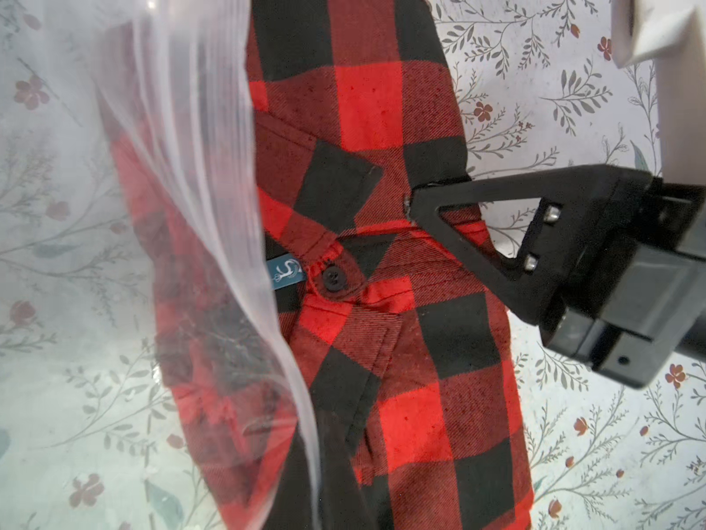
Query: What is the Euclidean distance between the surface at (x=16, y=119) and the surface at (x=646, y=344)?
1) 29.2 cm
2) 95.8 cm
3) 173.5 cm
4) 52.9 cm
Result: 1
Query: Quick one: depth of the surface at (x=84, y=335)?
1) 14.2 cm
2) 27.9 cm
Result: 1
Query: Could you estimate how far the surface at (x=443, y=236) is from the camera?
1) 22.9 cm
2) 15.5 cm
3) 33.9 cm
Result: 2
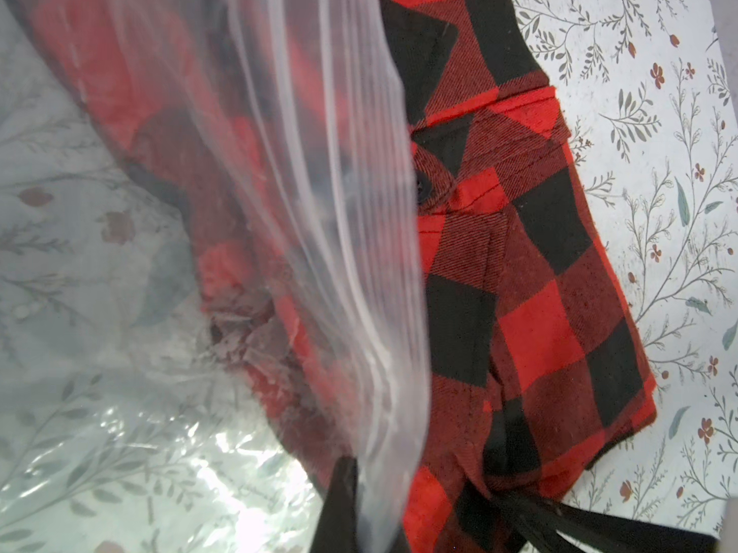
Query: What is the Euclidean distance between the surface at (x=463, y=368) and the surface at (x=145, y=513)?
1) 7.9 cm
2) 13.3 cm
Result: 2
Query: Quick one: depth of the surface at (x=575, y=413)?
1) 123.6 cm
2) 65.4 cm
3) 34.6 cm
4) 18.3 cm
Result: 4
Query: Could you estimate how far the surface at (x=463, y=368) is from the camera?
1) 15.8 cm
2) 10.4 cm
Result: 1
